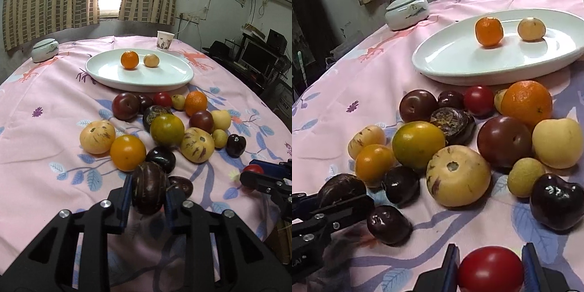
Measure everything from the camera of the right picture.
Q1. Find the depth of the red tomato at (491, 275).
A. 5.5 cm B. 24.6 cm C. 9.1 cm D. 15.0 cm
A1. C

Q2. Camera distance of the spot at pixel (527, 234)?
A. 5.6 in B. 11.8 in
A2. A

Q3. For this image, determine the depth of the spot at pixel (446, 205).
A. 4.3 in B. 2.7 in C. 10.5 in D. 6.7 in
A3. D

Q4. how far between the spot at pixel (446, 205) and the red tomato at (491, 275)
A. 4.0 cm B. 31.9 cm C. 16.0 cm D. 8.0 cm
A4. D

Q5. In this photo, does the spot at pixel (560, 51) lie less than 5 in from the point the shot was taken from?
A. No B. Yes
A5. A

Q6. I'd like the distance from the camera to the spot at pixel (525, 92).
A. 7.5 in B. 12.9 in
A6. A

